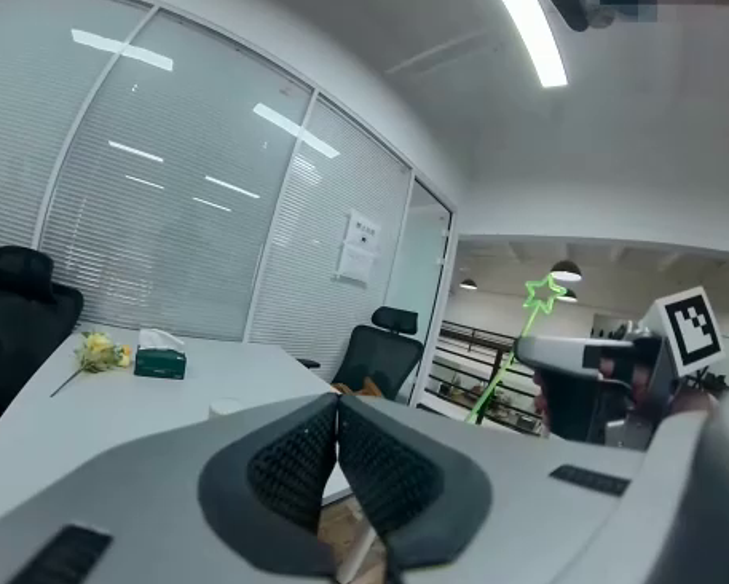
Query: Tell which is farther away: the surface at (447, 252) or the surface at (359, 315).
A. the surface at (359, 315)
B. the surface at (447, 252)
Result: B.
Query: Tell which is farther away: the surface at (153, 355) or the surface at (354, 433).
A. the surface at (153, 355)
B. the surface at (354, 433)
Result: A.
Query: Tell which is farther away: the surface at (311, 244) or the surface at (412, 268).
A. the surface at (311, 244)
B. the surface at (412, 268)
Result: B.
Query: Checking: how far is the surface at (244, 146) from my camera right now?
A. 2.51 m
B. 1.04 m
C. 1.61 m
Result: B.
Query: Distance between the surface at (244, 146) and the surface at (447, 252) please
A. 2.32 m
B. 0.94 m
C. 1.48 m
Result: A.
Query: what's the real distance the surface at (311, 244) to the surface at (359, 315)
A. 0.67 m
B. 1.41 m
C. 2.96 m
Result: A.
